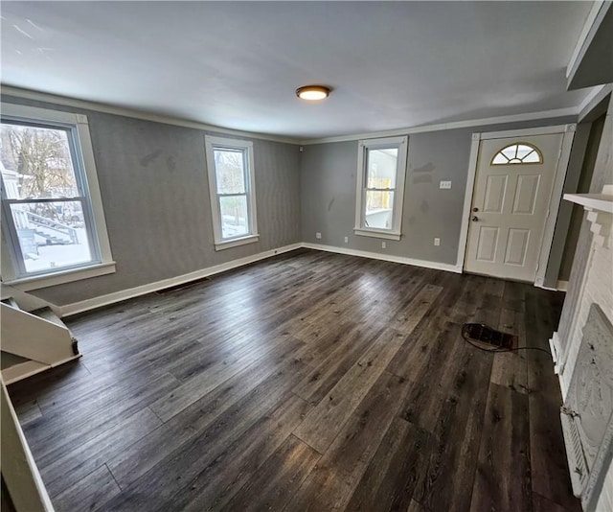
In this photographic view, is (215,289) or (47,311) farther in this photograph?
(215,289)

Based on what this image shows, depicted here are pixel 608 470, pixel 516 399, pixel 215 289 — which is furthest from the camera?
pixel 215 289

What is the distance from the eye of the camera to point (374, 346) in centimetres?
248

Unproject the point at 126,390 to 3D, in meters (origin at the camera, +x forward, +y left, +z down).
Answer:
(1.97, 1.30, 0.98)

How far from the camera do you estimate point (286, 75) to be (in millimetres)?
2234

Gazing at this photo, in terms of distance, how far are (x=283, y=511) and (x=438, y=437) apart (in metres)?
0.95

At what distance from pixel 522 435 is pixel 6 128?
15.6 ft

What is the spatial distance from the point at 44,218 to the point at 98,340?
1414 millimetres

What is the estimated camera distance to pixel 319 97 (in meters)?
2.64

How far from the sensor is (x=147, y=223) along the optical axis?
11.7 ft

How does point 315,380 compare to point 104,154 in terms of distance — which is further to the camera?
point 104,154

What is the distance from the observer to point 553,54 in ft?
6.24

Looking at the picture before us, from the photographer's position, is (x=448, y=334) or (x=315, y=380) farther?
(x=448, y=334)

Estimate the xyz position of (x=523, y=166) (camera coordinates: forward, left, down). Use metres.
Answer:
(3.68, -2.94, -1.21)

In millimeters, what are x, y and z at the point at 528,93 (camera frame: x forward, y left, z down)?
(2748, -2241, -1641)

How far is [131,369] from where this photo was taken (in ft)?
7.20

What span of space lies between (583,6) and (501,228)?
3.07 meters

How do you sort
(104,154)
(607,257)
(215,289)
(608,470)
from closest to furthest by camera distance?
(608,470) < (607,257) < (104,154) < (215,289)

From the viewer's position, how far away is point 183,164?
3857 mm

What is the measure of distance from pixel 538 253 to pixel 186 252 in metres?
5.02

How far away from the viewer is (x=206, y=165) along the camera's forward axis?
13.6 ft

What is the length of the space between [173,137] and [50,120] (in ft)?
4.17

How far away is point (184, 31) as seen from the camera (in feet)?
5.26
